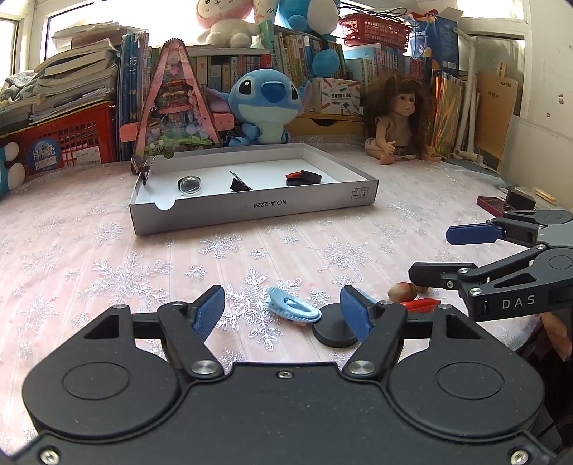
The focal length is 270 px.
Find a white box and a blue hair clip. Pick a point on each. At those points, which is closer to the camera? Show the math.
White box: pixel (158, 207), depth ~ 24.3 cm
Blue hair clip: pixel (289, 307), depth ~ 17.1 cm
Depths: 17.1 < 24.3
Answer: blue hair clip
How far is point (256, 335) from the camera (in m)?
0.160
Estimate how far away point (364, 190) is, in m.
0.334
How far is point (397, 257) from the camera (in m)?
0.247
